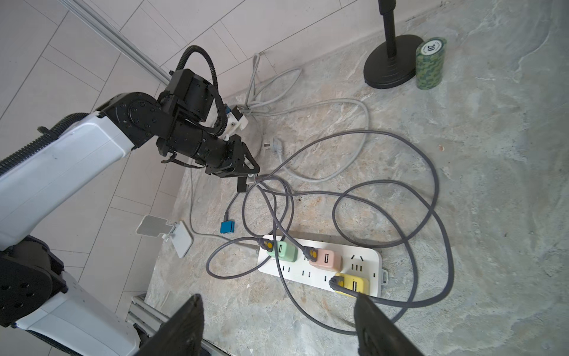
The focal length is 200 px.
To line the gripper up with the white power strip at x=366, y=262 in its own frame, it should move 141 mm to the right and 149 mm down.
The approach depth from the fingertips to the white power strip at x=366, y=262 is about 171 mm.
